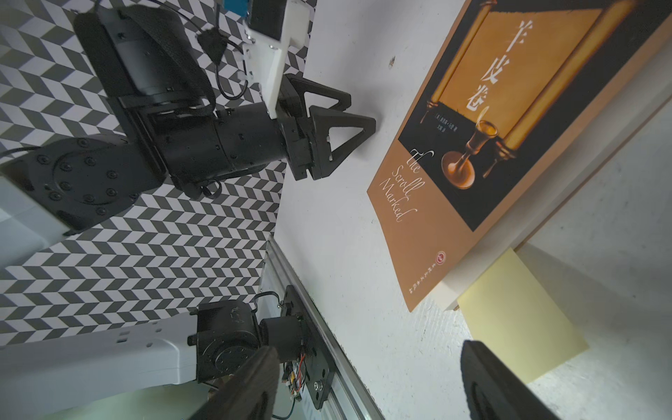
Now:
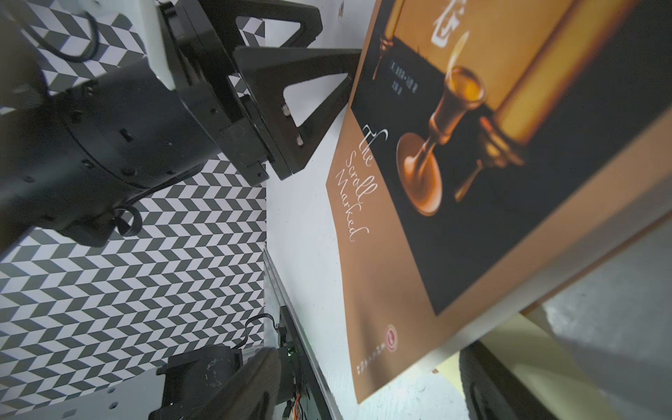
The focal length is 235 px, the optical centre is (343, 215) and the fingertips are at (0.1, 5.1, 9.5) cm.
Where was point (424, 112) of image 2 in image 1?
[462, 141]
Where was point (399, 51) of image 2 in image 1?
[443, 110]
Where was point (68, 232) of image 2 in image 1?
[184, 185]
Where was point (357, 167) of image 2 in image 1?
[404, 175]
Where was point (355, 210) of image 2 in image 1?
[402, 202]
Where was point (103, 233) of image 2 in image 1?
[198, 192]
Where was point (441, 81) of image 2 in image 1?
[473, 126]
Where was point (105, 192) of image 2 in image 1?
[216, 165]
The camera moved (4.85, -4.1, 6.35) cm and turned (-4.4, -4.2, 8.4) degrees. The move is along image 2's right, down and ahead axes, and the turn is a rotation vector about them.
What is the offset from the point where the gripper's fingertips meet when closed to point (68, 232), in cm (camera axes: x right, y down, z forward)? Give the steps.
Same point in image 1: (184, 185)
Lens distortion: small
With the camera's turn undone = (184, 185) rotated by (4.4, 4.2, -8.4) degrees = (203, 190)
Shift in x = 203 - 68 = 135 px
Pixels from centre = 203 - 343 = -140 px
Depth = (focal length * move right - pixels from centre * move ahead) / shift = (235 * 4.85 - (-140) * 6.35) / 135 = (1139.75 - (-889)) / 135 = 2028.75 / 135 = 15.0 cm
Right of the camera: about -17.7 cm
Down from the camera: about 1.0 cm
Offset = (right, down, depth) - fingertips = (-17.7, 1.0, 15.0) - (0.1, 5.1, 9.5) = (-17.8, -4.1, 5.5) cm
Between the fingers? no
